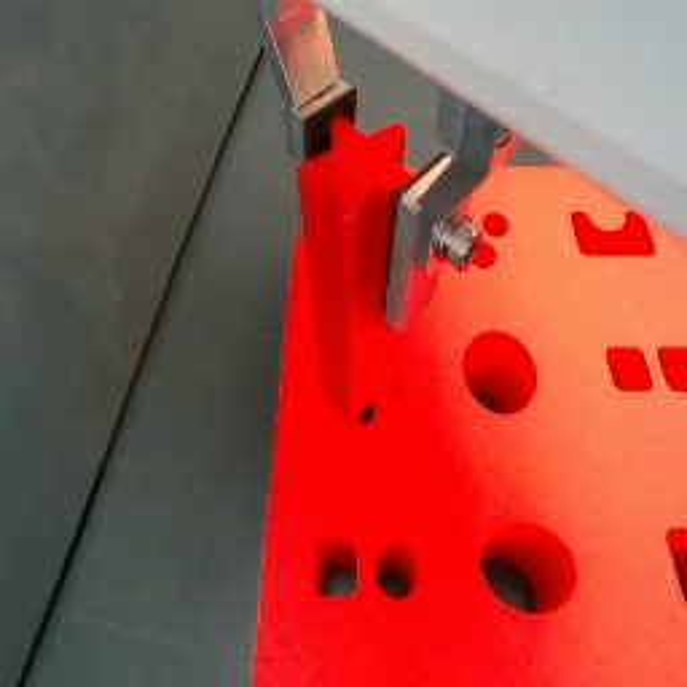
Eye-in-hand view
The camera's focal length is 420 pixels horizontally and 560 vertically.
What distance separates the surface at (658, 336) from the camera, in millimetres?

208 millimetres from the camera.

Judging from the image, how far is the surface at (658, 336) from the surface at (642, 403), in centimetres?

It comes to 3.3 centimetres.

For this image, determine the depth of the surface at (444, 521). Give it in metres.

Close to 0.178 metres.

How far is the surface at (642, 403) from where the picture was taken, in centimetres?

Its depth is about 19.4 centimetres.

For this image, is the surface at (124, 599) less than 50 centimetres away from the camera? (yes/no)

yes

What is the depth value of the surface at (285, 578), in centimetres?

Roughly 17.3 centimetres from the viewpoint.

